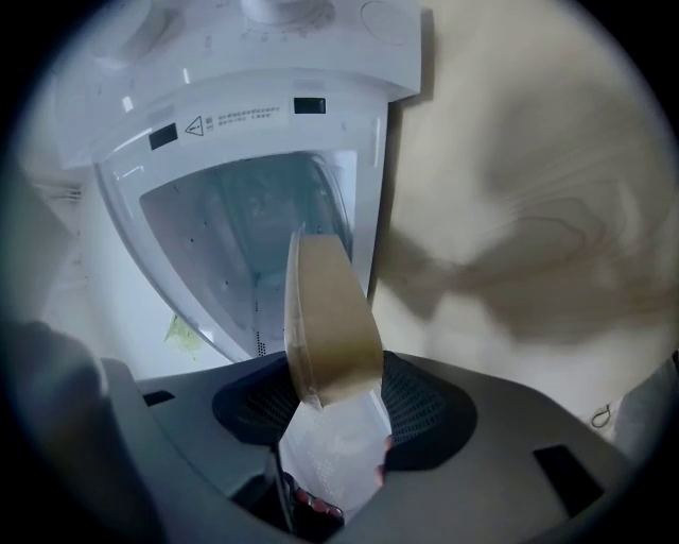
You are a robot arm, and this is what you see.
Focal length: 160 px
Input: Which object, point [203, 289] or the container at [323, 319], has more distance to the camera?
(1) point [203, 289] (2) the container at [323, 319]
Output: (1)
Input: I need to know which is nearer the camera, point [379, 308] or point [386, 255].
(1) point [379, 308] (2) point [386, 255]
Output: (2)
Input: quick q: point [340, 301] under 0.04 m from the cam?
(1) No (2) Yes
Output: (1)
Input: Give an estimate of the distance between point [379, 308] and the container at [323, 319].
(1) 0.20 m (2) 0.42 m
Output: (1)
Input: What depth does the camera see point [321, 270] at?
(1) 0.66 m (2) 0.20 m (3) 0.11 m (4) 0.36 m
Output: (3)
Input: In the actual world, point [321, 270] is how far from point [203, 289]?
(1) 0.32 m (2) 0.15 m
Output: (2)
